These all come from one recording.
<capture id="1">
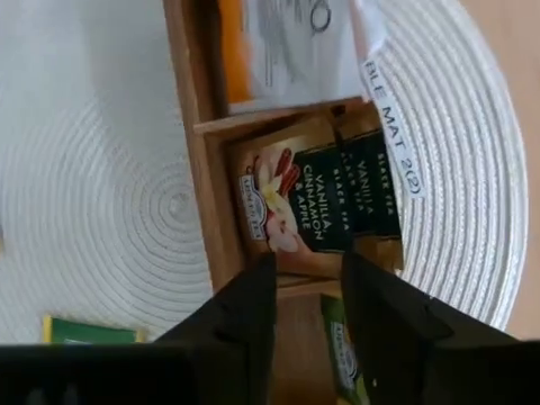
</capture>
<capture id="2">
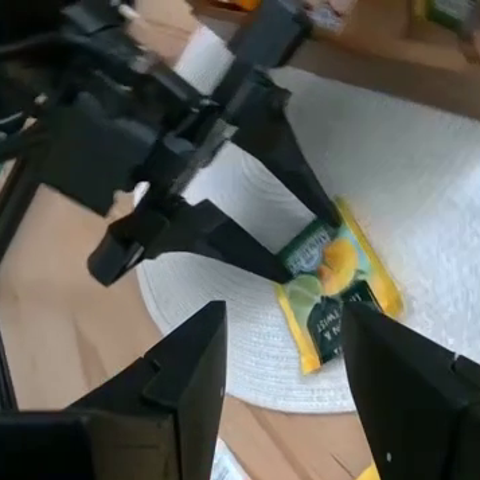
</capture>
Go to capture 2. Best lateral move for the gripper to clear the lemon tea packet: left.
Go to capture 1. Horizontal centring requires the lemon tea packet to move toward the right.
